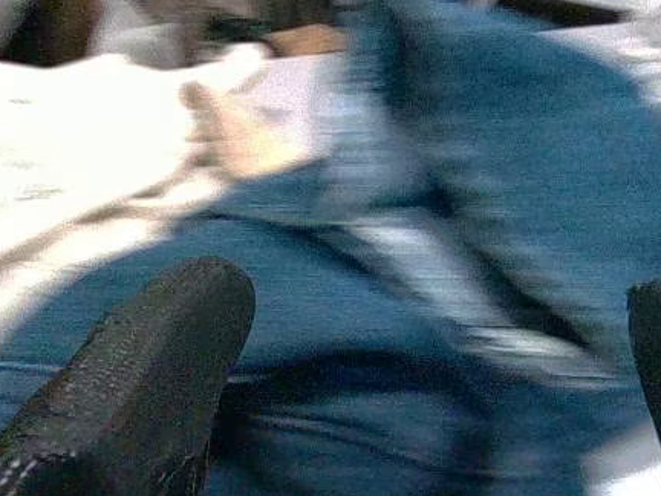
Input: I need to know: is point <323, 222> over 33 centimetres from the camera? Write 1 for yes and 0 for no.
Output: 0
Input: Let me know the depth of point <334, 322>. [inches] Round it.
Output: 5 inches
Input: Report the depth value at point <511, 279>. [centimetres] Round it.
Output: 14 centimetres
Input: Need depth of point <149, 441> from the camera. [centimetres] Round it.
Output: 7 centimetres
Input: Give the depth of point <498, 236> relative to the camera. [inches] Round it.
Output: 6 inches
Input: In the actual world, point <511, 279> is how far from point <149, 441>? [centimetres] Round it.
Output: 9 centimetres
